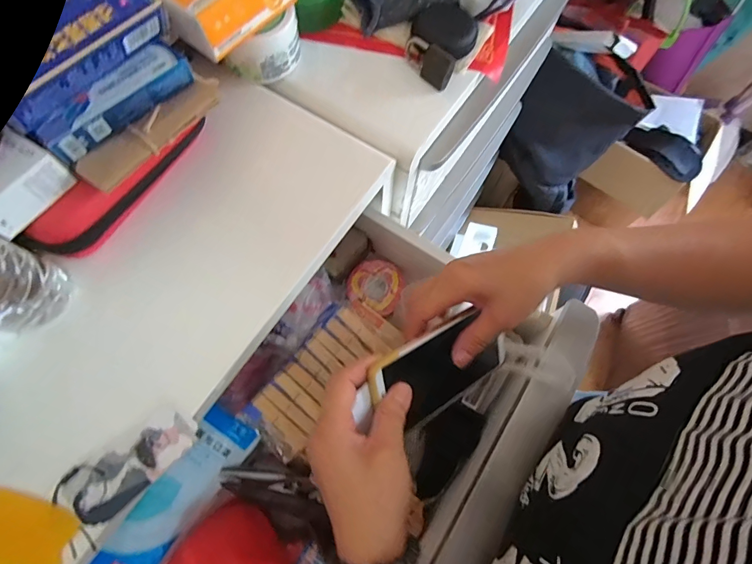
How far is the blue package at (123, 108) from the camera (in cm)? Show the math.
Edge pixels: (46, 148), (183, 55)
Actual size ≈ 14.8 cm
Apparent size = sqrt((183 - 46)^2 + (148 - 55)^2) = 166 px
Focal length ≈ 400 px
Depth = focal length * actual size / apparent size = 400 * 14.8 / 166 = 35.7 cm
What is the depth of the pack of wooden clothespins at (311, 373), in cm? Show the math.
Edge pixels: (386, 321), (271, 447)
Actual size ≈ 18.3 cm
Apparent size = sqrt((386 - 271)^2 + (447 - 321)^2) = 171 px
Depth = focal length * actual size / apparent size = 400 * 18.3 / 171 = 42.8 cm
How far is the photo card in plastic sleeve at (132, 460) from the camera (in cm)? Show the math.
Edge pixels: (72, 510), (180, 413)
Actual size ≈ 11.9 cm
Apparent size = sqrt((180 - 72)^2 + (510 - 413)^2) = 145 px
Depth = focal length * actual size / apparent size = 400 * 11.9 / 145 = 32.8 cm
